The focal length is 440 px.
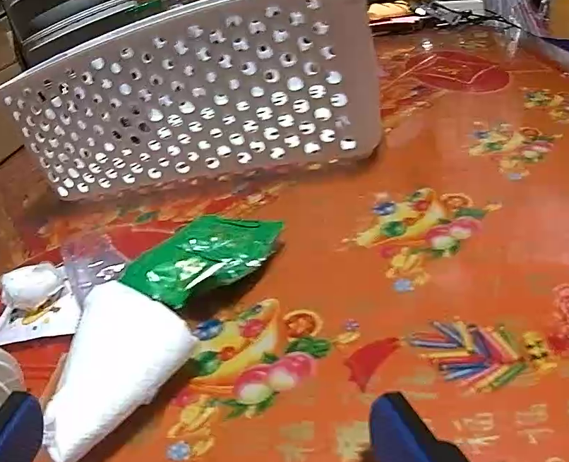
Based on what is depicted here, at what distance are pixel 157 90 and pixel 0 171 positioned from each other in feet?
1.468

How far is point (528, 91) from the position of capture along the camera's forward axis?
1.157 feet

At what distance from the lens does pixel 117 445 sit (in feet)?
0.482

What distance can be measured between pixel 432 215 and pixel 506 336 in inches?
3.47

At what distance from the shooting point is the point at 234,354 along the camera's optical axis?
0.178 meters

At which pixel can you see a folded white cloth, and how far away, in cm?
(123,379), 14.4 cm

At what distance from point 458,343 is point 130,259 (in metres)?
0.176

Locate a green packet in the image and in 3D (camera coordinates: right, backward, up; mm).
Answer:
(205,259), at (-39, -211, -14)

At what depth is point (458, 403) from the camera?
5.37 inches

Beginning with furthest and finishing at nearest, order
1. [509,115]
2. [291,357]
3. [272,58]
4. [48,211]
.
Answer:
[48,211] > [509,115] > [272,58] > [291,357]

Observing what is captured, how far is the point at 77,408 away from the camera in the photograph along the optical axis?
0.135m

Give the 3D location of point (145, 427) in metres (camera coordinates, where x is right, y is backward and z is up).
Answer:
(-0.053, -0.153, -0.078)

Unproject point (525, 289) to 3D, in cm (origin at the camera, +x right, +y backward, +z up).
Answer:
(10.8, -17.1, -2.3)

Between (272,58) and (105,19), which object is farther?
(105,19)

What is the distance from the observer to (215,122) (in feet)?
0.880

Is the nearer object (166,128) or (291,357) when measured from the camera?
(291,357)

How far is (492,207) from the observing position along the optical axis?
8.75 inches

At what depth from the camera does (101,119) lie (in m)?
0.272

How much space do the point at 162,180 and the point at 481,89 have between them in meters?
0.302

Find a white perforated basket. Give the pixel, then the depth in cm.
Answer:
[205,101], 25.7 cm
